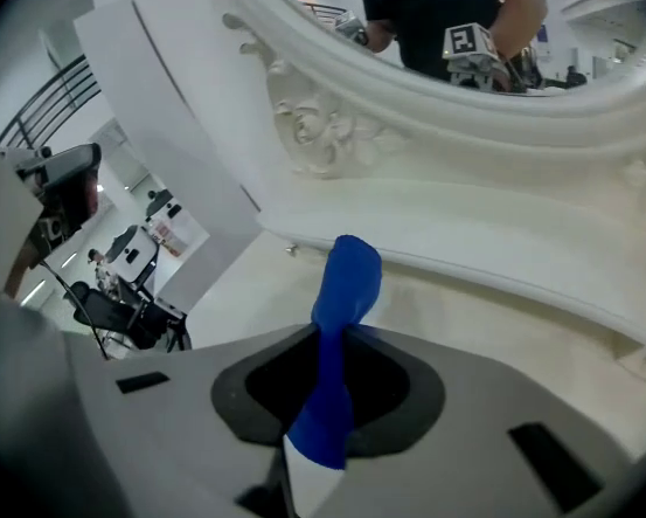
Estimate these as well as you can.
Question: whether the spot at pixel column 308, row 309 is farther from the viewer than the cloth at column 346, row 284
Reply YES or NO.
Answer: YES

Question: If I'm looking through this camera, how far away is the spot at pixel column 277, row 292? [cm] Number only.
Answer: 31.7

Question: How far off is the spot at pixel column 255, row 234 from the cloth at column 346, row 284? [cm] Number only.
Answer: 82.5

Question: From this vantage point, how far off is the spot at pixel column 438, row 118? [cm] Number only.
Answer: 11.5

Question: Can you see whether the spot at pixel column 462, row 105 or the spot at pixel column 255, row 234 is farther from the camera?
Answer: spot at pixel column 255, row 234

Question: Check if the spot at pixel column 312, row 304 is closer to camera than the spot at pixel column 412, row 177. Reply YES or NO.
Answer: NO

